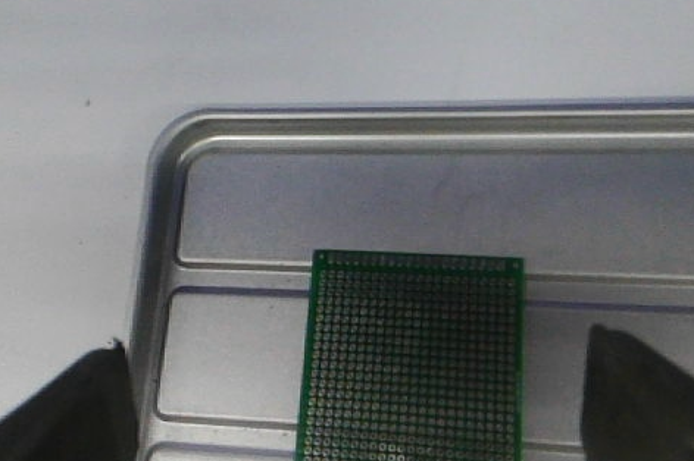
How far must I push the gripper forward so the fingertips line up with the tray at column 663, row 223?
8.9 centimetres

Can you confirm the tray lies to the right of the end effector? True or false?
True

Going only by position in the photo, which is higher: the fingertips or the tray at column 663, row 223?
The tray at column 663, row 223

